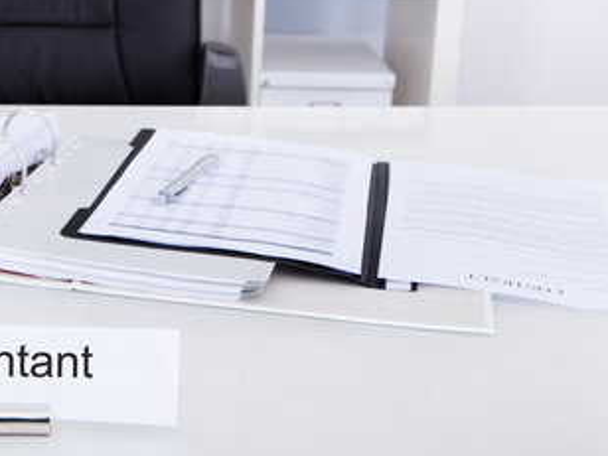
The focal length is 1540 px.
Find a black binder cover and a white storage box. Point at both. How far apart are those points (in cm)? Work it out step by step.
Black binder cover: at (370, 224), depth ≈ 129.1 cm
White storage box: at (322, 72), depth ≈ 264.4 cm
Difference across the image ≈ 22.2 cm
Depth difference = 264.4 - 129.1 = 135.3 cm
Straight-line distance = √(difference across the image² + depth difference²) = √(22.2² + 135.3²) = 137.1 cm
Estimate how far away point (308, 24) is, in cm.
309.4
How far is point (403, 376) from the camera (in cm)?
108.5
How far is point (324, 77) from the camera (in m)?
2.638
